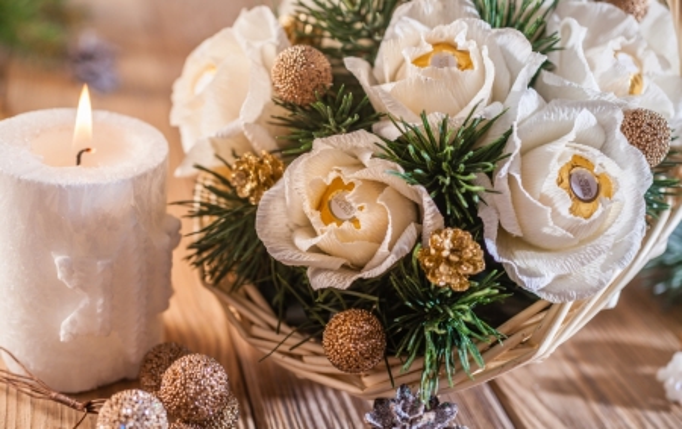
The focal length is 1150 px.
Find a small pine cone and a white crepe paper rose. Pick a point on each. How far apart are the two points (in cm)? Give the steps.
Small pine cone: at (452, 258), depth ≈ 39.8 cm
White crepe paper rose: at (566, 197), depth ≈ 40.0 cm
Difference across the image ≈ 4.5 cm
Depth difference = 40.0 - 39.8 = 0.2 cm
Distance = √(difference across the image² + depth difference²) = √(4.5² + 0.2²) = 4.5 cm
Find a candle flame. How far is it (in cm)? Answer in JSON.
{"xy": [84, 122], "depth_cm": 44.1}
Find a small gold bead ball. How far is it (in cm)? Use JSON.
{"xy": [194, 388], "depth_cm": 41.4}
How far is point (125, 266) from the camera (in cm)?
43.3
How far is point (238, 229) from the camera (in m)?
0.460
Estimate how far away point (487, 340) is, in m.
0.420
